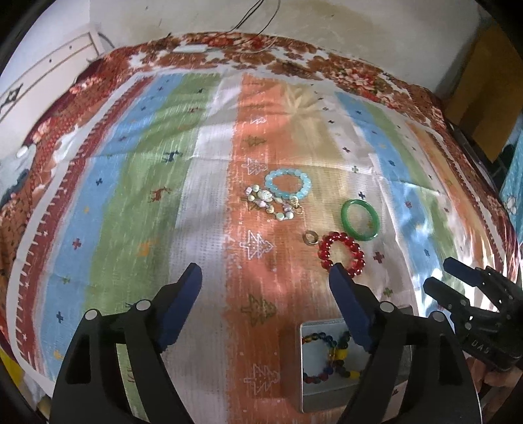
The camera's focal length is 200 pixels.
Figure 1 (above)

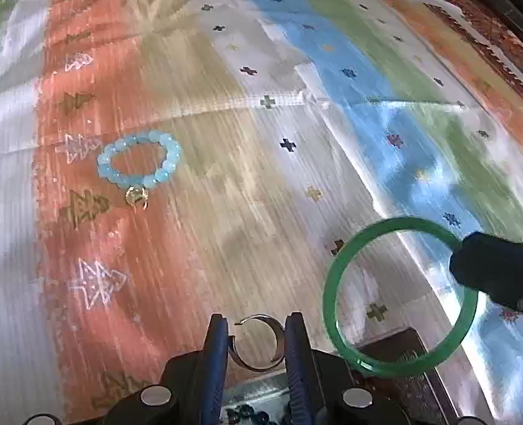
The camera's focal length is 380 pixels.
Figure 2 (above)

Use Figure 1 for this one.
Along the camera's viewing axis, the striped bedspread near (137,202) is 251 millimeters out.
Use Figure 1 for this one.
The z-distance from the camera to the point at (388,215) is 321 millimeters.
